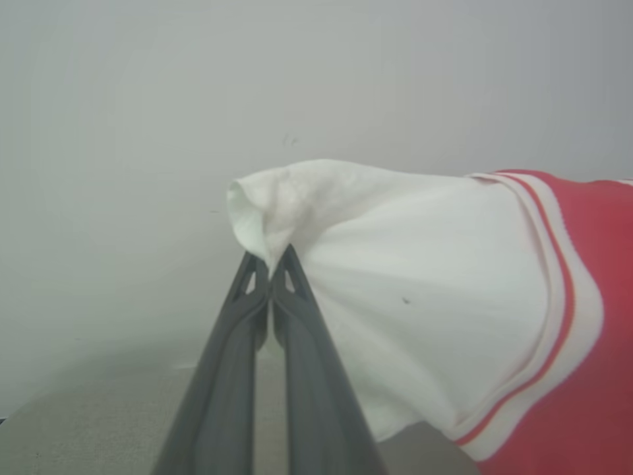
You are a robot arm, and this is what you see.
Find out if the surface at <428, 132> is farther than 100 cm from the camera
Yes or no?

No.

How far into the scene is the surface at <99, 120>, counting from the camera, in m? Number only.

0.347

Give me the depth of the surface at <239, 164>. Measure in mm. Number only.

396

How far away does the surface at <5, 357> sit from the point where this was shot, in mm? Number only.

501

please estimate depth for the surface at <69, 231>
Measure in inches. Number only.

16.6

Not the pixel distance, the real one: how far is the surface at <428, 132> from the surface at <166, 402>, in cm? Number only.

44.9

